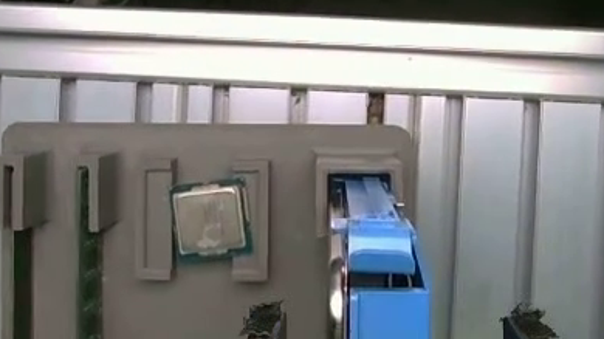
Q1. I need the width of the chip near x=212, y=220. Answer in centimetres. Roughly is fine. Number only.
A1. 4

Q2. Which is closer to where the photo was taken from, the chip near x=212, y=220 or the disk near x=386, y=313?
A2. disk

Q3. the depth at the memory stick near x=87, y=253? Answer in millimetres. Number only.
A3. 287

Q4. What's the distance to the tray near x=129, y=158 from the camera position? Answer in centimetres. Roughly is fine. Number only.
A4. 30

